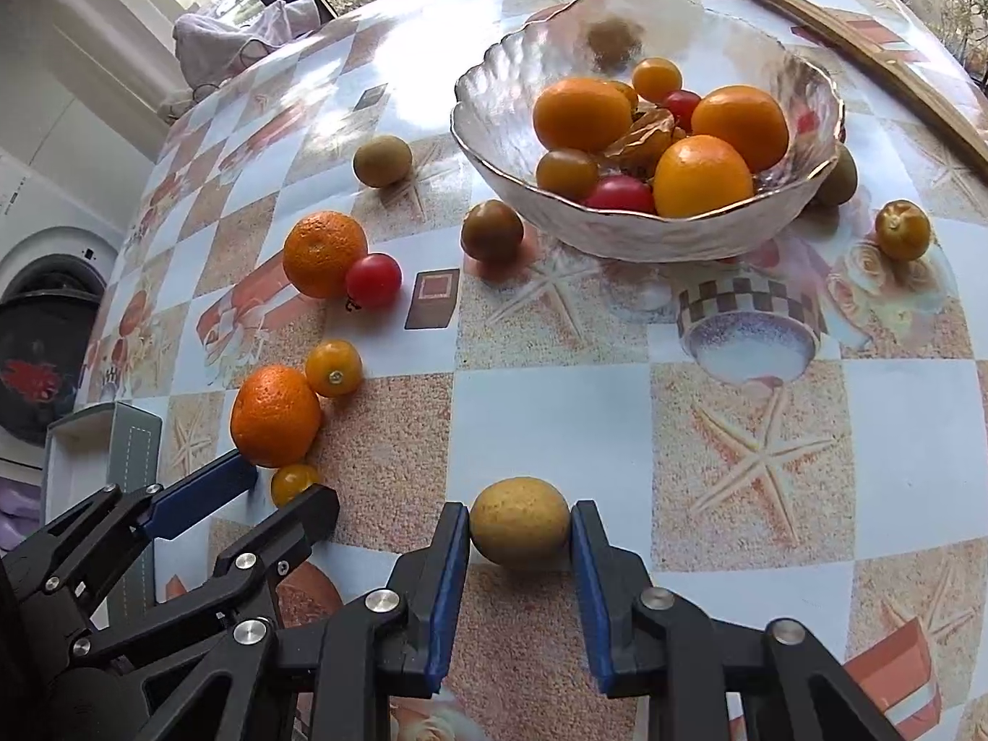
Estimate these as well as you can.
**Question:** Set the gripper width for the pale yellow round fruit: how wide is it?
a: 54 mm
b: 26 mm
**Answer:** b

